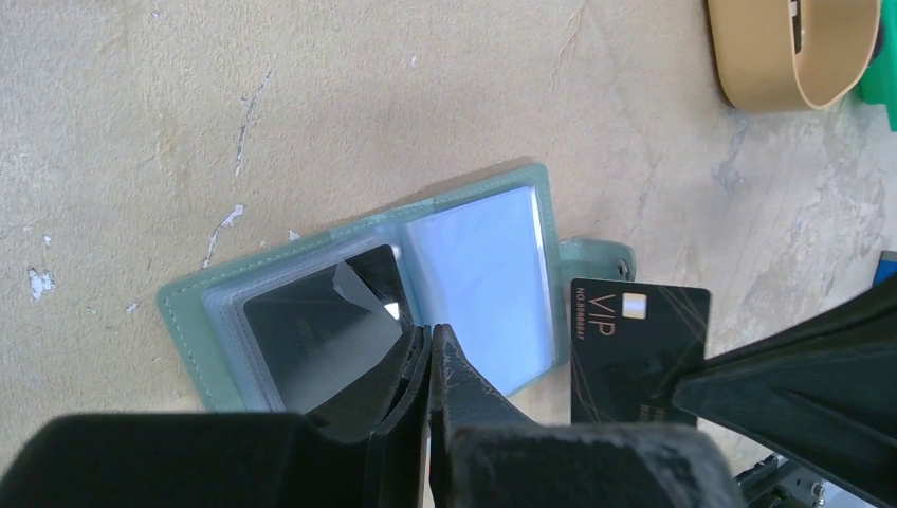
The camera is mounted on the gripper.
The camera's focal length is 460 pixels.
**Would the black credit card @ [637, 322] sit on the right once the photo is rotated through 180 degrees?**
no

**Seen from the wrist camera, if the gripper carried a box over to the black credit card @ [637, 322], which way would the gripper move, left or right?**
right

**Which way should the tan tray @ [776, 79] slide to reach the nearer side edge of the photo, left or right?**
right

